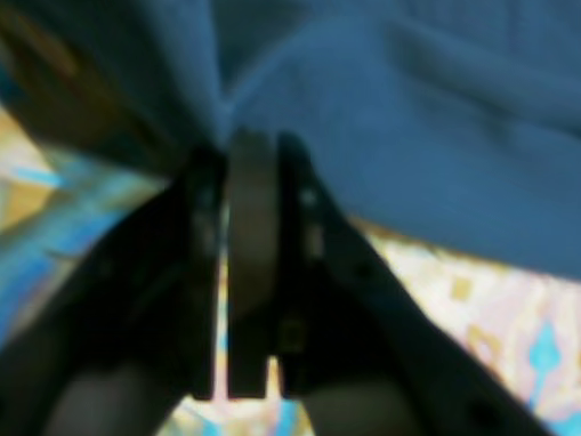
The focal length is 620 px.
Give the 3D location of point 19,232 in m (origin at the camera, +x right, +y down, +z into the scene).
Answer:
(-0.066, 0.003, 0.147)

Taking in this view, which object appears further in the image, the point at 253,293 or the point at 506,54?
the point at 506,54

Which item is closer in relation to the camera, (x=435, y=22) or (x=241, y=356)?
(x=241, y=356)

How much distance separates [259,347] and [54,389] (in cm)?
3.9

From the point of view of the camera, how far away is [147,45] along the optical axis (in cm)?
11.6

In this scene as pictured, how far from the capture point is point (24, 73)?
14.2 cm

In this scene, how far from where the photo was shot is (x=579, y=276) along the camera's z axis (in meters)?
0.203

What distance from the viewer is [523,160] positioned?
6.98 inches

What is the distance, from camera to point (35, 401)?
0.063 metres

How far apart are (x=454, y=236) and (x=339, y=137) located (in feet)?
0.153

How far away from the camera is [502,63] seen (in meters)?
0.169

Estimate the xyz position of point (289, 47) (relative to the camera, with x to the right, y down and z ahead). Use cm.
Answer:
(-0.1, -4.1, 14.9)

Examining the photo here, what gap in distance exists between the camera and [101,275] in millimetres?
82

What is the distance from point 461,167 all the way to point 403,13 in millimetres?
44

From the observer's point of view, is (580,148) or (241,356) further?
(580,148)

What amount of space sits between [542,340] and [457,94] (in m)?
0.090

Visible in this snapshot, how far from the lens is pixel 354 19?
154 millimetres
